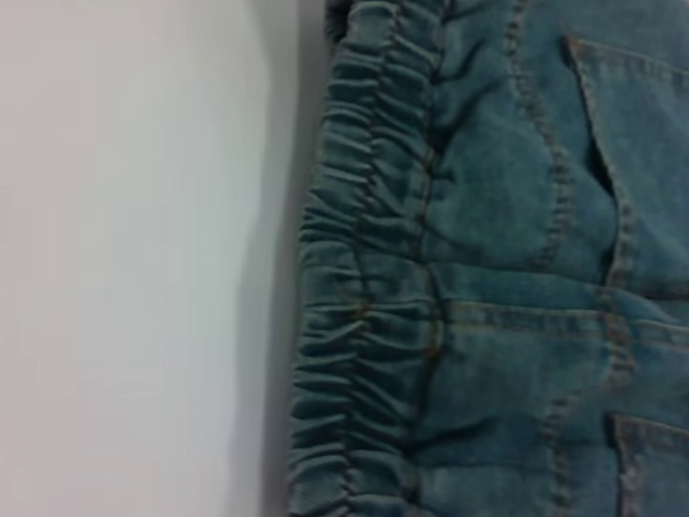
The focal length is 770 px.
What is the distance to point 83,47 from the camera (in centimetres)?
22.4

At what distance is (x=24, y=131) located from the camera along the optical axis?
0.21m

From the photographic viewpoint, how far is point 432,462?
0.25 m

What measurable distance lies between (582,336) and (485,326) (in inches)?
1.66

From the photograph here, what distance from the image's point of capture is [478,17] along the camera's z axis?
0.969 ft

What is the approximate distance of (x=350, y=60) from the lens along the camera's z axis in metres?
0.27

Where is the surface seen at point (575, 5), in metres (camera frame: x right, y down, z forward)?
(0.097, -0.107, 0.337)

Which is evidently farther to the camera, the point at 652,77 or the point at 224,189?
the point at 652,77

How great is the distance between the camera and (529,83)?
0.31m

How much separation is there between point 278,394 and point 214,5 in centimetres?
12.7

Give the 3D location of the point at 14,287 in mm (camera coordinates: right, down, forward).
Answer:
(-85, 7, 198)

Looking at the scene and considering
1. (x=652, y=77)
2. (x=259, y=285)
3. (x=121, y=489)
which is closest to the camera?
(x=121, y=489)

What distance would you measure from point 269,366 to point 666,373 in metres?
0.15

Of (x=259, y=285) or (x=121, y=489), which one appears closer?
(x=121, y=489)

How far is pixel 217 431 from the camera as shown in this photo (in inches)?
8.69

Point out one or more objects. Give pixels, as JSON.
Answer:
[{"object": "gathered band", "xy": [359, 306]}]

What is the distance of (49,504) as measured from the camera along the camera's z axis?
0.626 feet
